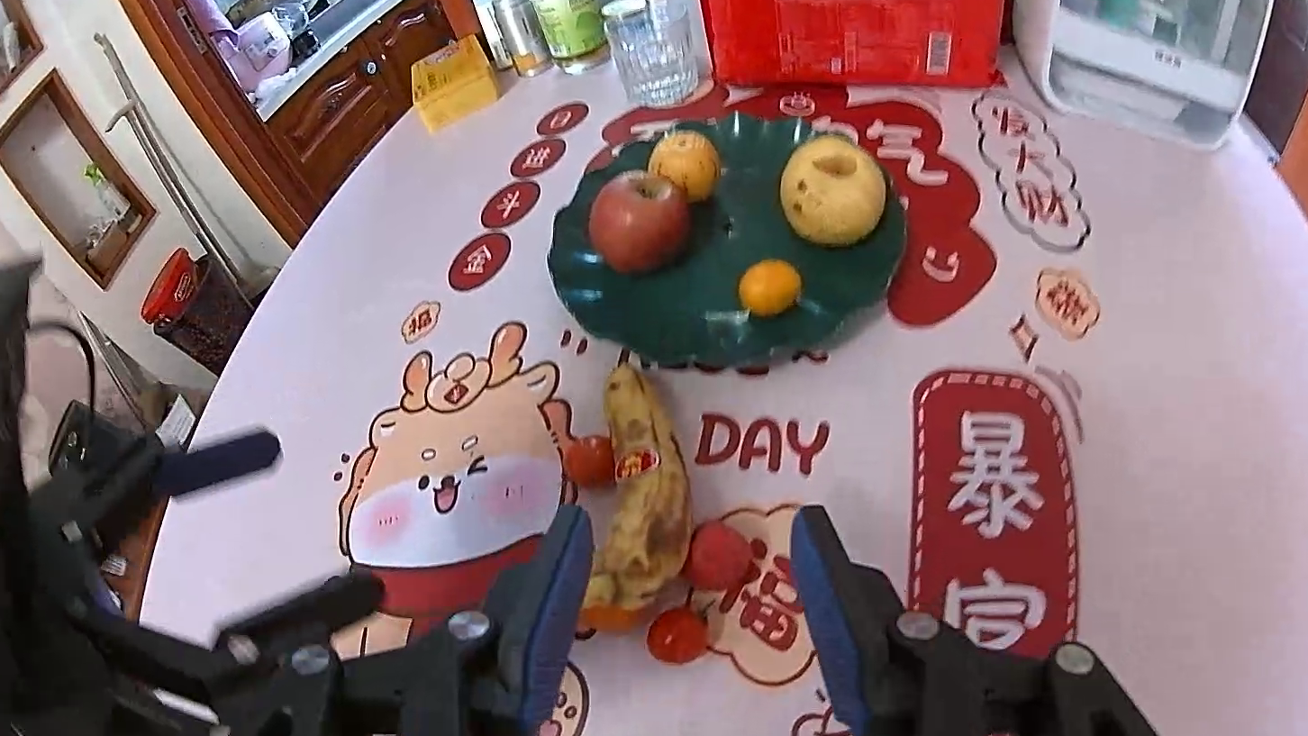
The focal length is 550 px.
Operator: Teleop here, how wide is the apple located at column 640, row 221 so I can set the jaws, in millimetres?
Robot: 64 mm.
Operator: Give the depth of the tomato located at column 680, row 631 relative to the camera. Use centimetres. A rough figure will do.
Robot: 23 cm.
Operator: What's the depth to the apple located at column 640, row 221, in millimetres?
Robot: 323 mm.
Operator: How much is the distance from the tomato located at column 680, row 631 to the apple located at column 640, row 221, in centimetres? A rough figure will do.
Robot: 23 cm.
